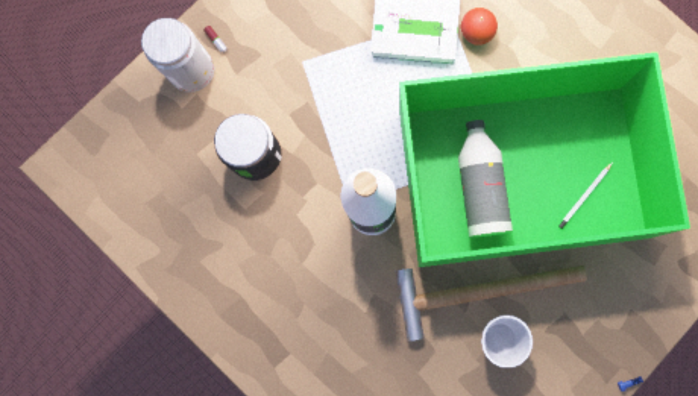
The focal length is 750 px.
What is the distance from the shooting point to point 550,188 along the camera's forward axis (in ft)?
3.949

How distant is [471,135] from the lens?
46.32 inches

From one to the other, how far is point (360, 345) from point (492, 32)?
0.546 meters

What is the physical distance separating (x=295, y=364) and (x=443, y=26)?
1.954 feet

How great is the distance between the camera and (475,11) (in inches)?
47.36

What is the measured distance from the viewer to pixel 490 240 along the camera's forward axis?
3.932ft

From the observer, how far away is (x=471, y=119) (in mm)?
1227

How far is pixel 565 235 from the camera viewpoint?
119.2 cm

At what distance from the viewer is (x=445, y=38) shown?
122.3 centimetres

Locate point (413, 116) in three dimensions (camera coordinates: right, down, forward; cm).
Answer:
(10.7, -13.6, 123.4)

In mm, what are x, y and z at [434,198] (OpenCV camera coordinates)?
(140, 0, 1213)

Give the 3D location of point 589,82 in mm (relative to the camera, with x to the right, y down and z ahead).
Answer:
(382, -183, 1160)

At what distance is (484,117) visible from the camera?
1226 millimetres

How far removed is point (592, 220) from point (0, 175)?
174.5cm

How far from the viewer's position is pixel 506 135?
122.0 cm
